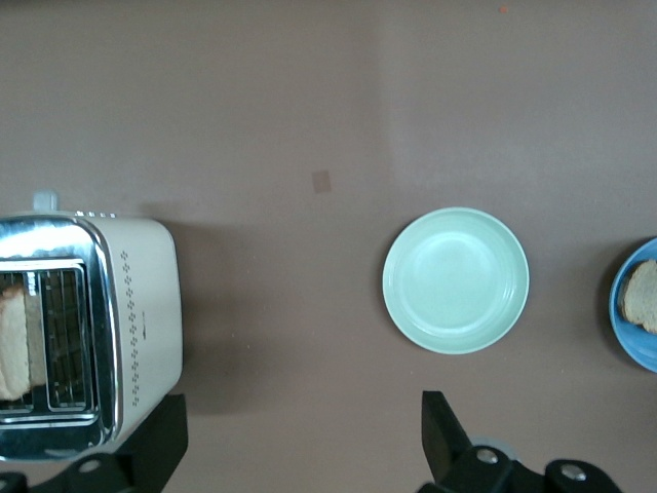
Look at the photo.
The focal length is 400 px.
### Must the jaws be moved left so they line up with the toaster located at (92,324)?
yes

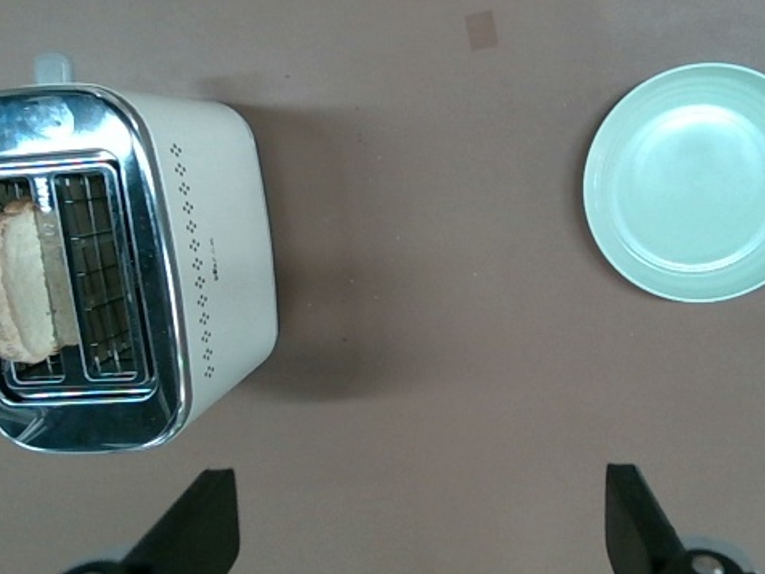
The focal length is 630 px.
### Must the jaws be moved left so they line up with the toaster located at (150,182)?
yes

